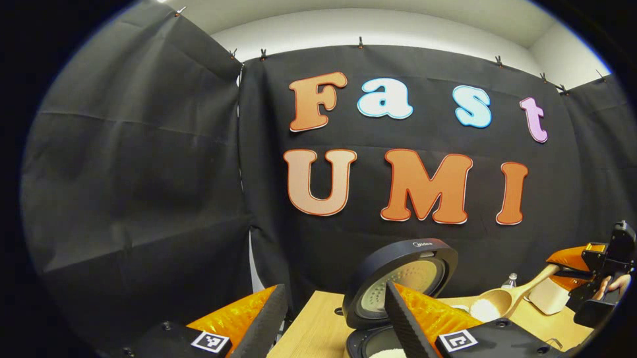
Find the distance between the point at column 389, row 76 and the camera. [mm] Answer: ~848 millimetres.
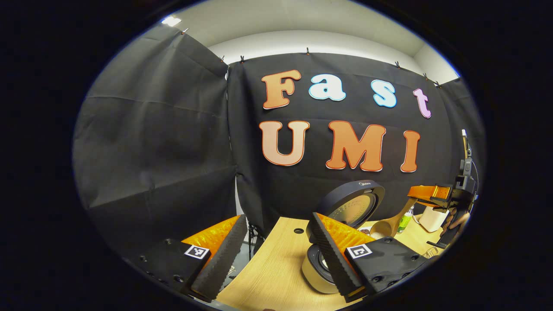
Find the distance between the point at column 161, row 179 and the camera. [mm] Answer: ~421 millimetres.
